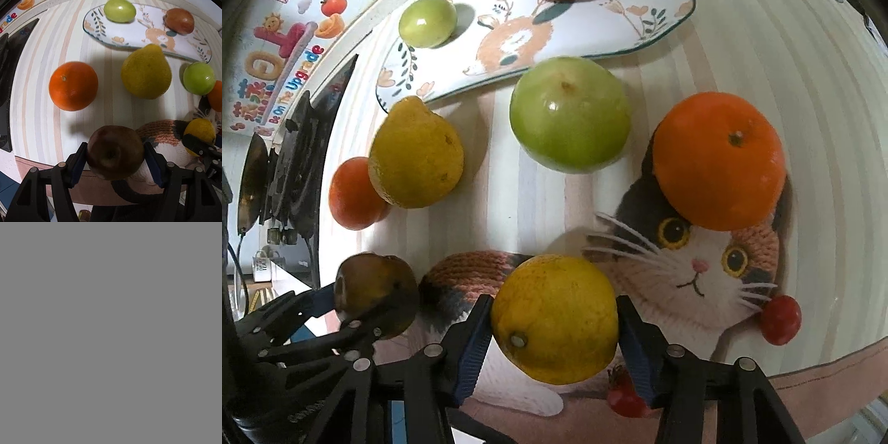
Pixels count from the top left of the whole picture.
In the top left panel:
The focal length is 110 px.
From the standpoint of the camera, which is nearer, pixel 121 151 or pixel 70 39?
pixel 121 151

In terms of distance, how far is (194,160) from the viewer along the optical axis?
0.13m

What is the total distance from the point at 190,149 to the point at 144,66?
0.10 metres

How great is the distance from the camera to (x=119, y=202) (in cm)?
12.9

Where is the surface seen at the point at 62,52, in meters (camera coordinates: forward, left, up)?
(0.156, 0.088, 0.107)

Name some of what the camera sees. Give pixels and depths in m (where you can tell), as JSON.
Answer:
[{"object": "patterned plate", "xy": [132, 37], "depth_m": 0.145}, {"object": "yellow pear-shaped fruit", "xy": [146, 73], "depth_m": 0.094}, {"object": "green fruit", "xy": [119, 10]}, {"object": "dark red apple", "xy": [114, 153], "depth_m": 0.076}, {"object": "green apple", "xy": [199, 78], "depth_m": 0.096}]

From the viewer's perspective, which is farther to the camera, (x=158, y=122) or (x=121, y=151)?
(x=158, y=122)

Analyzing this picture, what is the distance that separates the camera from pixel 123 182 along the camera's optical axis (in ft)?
0.43

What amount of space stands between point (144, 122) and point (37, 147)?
18.4 centimetres

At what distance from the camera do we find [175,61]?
14.8 cm

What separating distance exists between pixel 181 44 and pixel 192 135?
6.90 inches

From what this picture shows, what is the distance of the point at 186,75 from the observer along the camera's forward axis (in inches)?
4.44

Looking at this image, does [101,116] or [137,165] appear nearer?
[137,165]

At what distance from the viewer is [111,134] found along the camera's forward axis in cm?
8.4

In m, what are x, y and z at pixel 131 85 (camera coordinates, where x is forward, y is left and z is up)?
(0.109, -0.022, 0.028)

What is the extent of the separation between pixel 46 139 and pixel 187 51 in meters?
0.30

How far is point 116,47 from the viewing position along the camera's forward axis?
0.500 ft

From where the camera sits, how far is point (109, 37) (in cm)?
14.4
